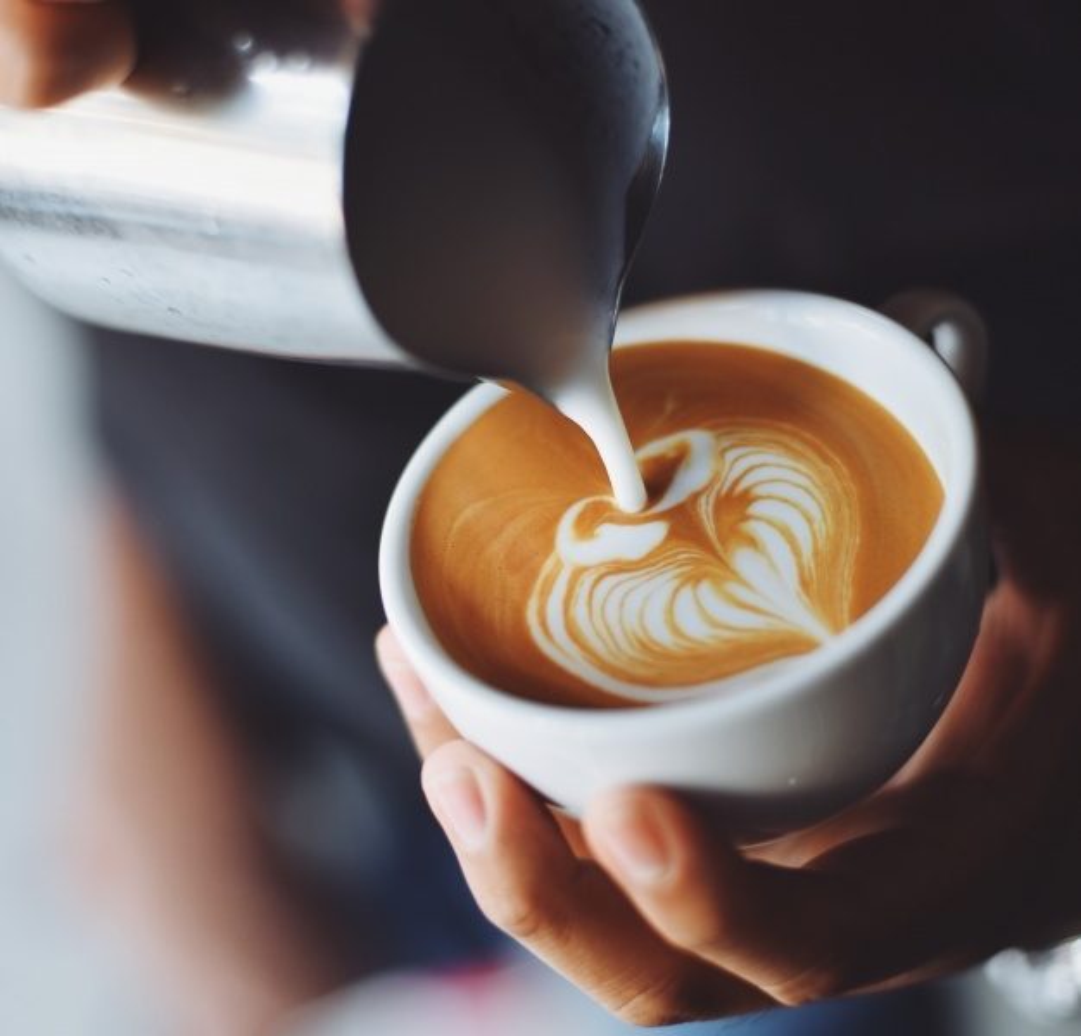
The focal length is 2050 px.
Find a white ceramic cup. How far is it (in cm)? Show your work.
Pixel: (815, 694)
Edges: (551, 798), (981, 373)
Apparent size = sqrt((981 - 551)^2 + (798 - 373)^2) = 605 px
Actual size ≈ 10.3 cm
Distance from the camera = focal length * actual size / apparent size = 2050 * 10.3 / 605 = 34.9 cm
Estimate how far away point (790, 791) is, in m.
0.350
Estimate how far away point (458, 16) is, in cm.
32.2
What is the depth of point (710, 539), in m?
0.386
